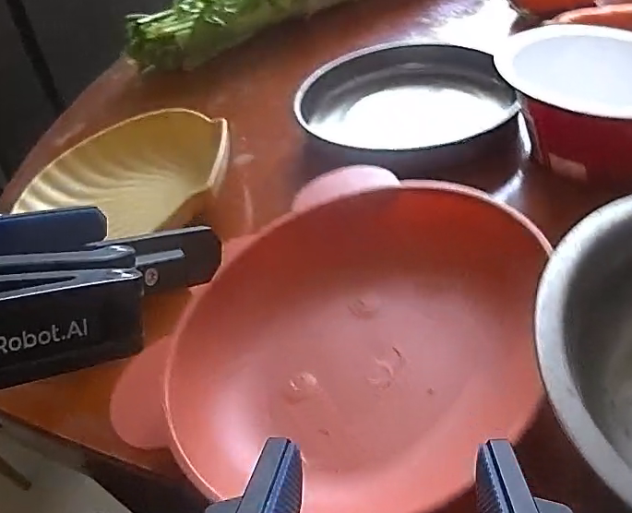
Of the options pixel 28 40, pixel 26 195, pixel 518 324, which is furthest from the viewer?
pixel 28 40

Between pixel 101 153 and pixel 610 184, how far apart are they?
31.2cm

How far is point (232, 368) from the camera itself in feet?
0.70

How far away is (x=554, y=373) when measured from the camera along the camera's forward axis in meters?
0.14

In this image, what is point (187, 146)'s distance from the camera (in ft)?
1.16

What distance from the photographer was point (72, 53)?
45.52 inches

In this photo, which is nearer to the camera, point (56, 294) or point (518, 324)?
point (56, 294)

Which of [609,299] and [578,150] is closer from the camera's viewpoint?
[609,299]

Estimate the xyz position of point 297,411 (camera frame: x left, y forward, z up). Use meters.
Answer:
(0.007, 0.202, -0.056)

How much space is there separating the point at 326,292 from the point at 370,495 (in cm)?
9.5

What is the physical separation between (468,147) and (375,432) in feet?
0.53

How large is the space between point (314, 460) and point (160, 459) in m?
0.06

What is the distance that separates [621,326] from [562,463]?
0.06 m

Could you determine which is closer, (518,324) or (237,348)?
(518,324)

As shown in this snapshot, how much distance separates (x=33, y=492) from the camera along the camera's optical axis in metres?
1.10

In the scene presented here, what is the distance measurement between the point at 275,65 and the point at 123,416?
344mm

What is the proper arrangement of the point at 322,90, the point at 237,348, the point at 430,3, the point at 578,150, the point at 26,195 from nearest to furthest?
the point at 237,348, the point at 578,150, the point at 26,195, the point at 322,90, the point at 430,3

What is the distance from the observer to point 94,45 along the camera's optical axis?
3.683 feet

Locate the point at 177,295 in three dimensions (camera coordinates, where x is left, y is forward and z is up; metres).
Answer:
(0.067, 0.269, -0.018)

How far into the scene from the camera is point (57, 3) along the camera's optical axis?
41.93 inches

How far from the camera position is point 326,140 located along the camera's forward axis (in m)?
0.30

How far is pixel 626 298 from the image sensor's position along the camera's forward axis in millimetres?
184

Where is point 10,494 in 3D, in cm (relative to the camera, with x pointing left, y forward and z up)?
(73.3, 110.9, -52.5)
